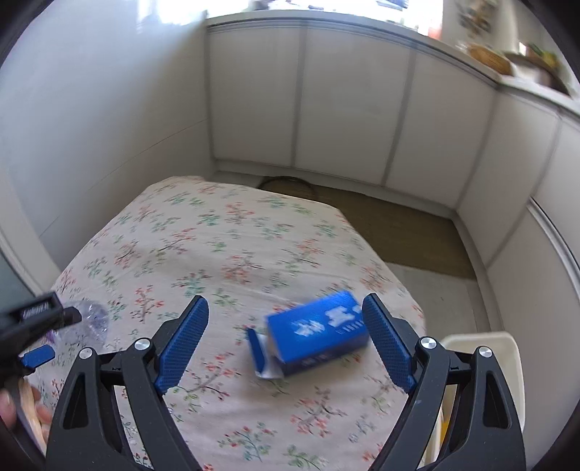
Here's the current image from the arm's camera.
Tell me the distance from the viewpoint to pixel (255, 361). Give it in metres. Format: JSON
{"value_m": 0.188}
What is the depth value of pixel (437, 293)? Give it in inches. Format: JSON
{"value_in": 23.2}
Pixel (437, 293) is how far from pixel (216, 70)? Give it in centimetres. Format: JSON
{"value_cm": 116.6}
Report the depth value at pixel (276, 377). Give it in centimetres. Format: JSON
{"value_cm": 19.5}
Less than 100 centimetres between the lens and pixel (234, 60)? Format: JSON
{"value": true}
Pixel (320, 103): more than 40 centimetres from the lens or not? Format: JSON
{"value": true}
